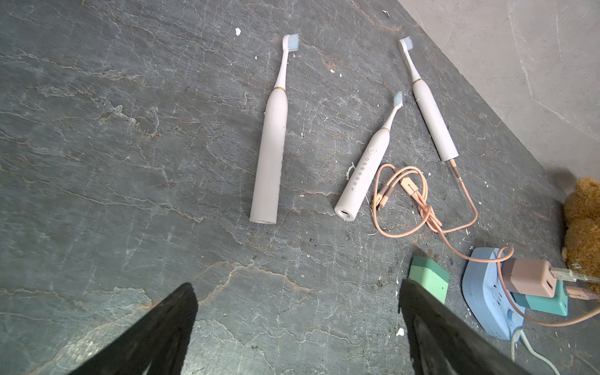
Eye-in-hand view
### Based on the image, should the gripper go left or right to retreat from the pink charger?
left

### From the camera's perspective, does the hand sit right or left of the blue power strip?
left

